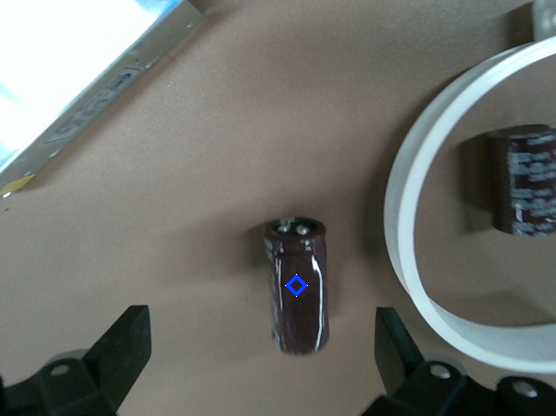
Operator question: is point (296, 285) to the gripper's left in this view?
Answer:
No.
